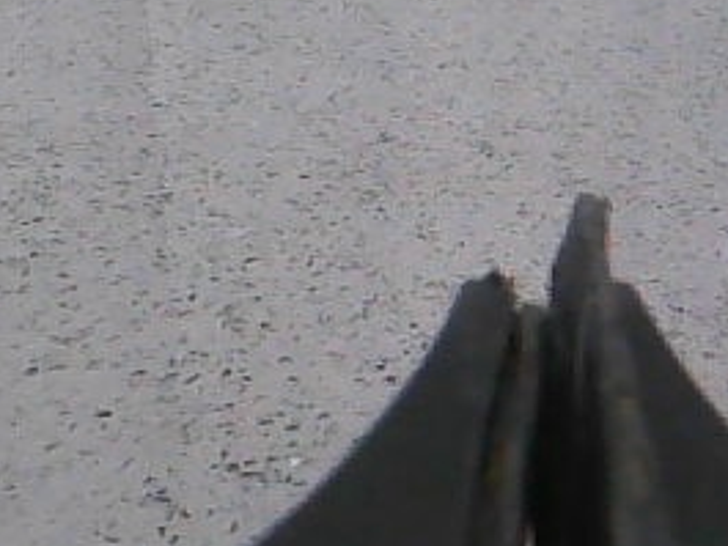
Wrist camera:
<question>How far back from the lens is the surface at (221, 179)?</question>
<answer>About 0.353 metres from the camera.</answer>
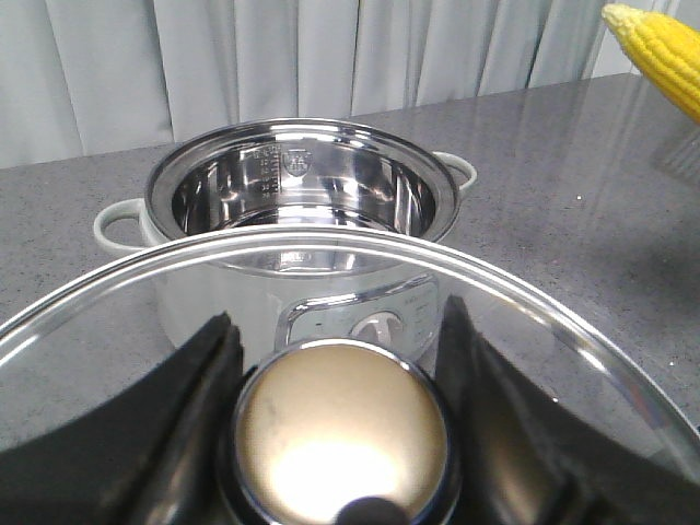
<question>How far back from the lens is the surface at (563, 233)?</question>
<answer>About 0.616 metres from the camera.</answer>
